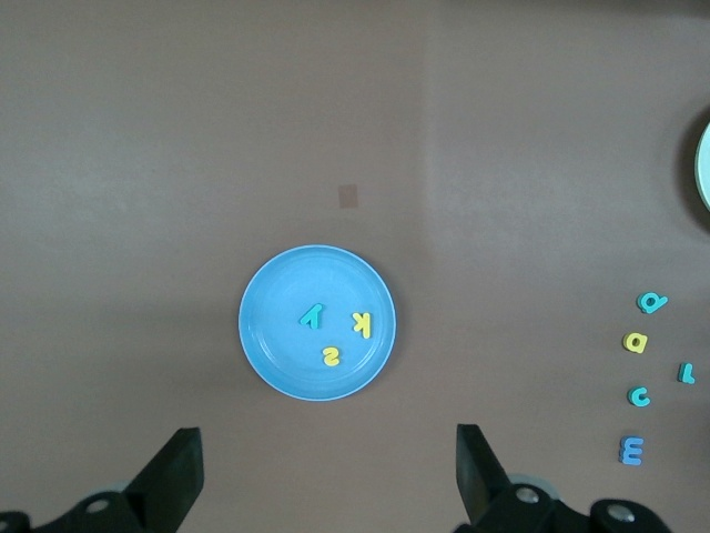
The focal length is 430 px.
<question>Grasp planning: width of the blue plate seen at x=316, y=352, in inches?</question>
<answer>8 in</answer>
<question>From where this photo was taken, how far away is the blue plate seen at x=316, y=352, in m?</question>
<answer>0.56 m</answer>
